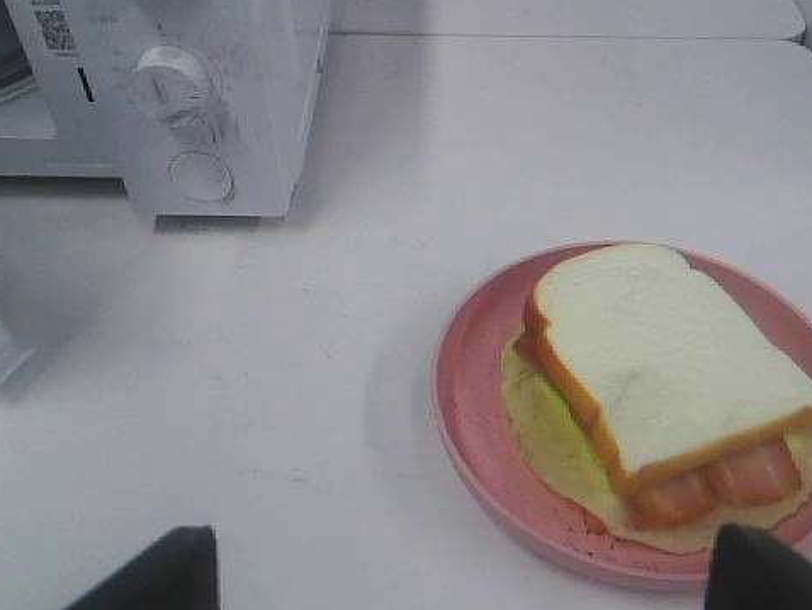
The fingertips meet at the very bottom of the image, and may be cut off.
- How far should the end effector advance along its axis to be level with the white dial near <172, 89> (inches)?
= 13.9
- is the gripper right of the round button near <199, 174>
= yes
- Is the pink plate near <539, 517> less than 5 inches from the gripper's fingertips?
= no
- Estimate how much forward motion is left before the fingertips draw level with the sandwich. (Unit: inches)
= 9.8
